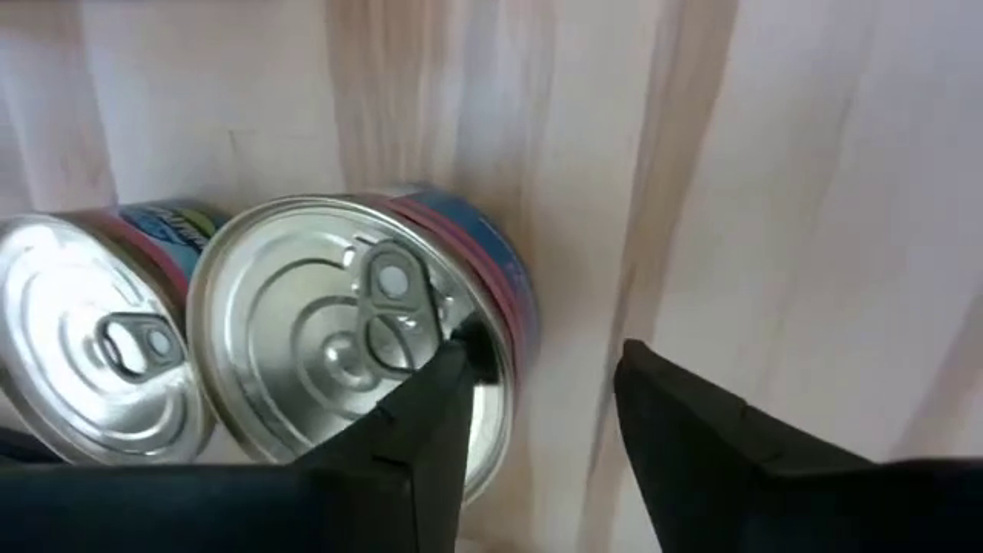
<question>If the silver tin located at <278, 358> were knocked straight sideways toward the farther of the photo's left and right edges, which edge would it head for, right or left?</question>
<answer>Right.</answer>
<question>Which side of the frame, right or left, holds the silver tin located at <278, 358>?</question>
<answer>Left.</answer>
